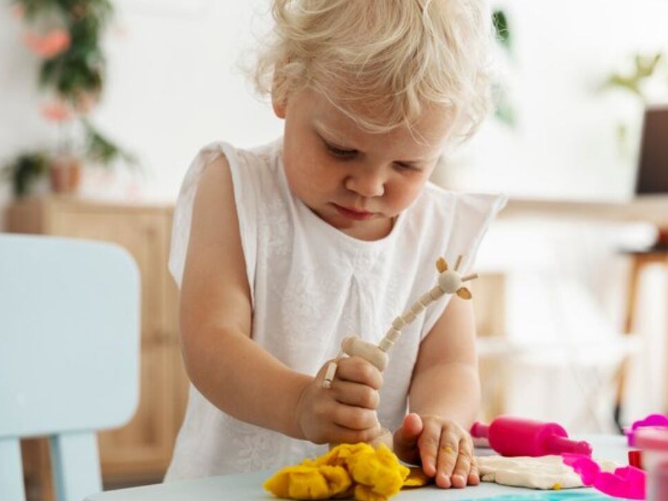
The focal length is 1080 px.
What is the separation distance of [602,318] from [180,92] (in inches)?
67.9

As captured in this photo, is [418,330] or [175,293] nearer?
[418,330]

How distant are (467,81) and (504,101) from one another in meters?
3.23

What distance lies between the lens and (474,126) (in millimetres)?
1082

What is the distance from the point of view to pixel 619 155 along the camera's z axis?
4820mm

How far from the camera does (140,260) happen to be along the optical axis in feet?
10.8

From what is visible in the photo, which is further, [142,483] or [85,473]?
[142,483]

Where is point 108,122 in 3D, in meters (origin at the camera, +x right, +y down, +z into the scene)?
(-0.75, -0.43, 3.62)

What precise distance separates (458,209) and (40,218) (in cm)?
221

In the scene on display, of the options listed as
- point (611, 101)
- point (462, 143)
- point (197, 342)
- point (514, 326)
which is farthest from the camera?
point (611, 101)

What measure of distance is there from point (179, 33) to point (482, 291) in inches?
55.9

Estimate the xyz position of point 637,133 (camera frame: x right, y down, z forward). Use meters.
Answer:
(1.38, -0.53, 4.84)

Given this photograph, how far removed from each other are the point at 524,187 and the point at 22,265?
3.72m

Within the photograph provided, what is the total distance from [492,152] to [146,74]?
5.02ft

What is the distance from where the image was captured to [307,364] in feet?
3.73

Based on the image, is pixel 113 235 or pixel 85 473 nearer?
pixel 85 473

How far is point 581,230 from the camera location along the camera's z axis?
15.4 ft

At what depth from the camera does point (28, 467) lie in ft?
10.6

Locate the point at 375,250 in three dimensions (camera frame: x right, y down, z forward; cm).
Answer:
(4, 0, 115)

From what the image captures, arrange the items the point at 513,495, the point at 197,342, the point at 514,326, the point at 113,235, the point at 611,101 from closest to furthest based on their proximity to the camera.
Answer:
the point at 513,495 → the point at 197,342 → the point at 113,235 → the point at 514,326 → the point at 611,101

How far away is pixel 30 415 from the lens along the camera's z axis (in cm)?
101

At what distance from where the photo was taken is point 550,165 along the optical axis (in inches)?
183

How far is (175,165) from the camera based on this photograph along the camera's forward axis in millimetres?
3769
